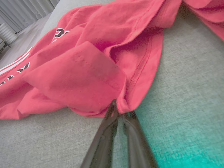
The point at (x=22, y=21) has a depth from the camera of 323.2cm.
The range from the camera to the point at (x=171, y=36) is 13.0cm.
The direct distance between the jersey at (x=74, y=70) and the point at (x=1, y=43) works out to 325.3cm.
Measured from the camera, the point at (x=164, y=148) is 7.1cm away.
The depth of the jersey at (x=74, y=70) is 9.3cm.
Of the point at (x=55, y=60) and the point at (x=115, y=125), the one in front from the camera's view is the point at (x=115, y=125).
